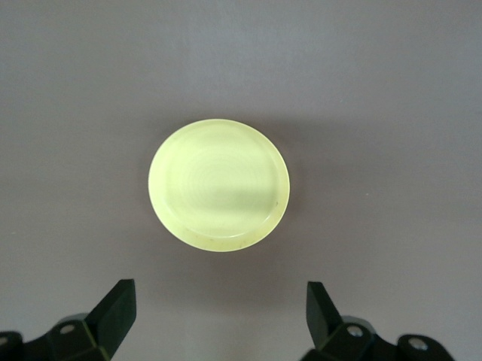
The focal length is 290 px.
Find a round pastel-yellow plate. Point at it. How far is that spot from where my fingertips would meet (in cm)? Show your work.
Where the fingertips would meet: pixel (223, 287), depth ≈ 16.4 cm
Round pastel-yellow plate: pixel (220, 180), depth ≈ 39.7 cm
Ahead = object depth − fingertip depth = 39.7 − 16.4 = 23.3 cm
Right of the fingertips ≈ -2.0 cm
Down from the fingertips ≈ -6.2 cm
Distance = √(ahead² + right² + down²) = √(23.3² + (-2.0)² + (-6.2)²) = 24.2 cm
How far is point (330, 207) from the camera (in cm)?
40.8
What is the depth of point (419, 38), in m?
0.338
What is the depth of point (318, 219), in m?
0.414
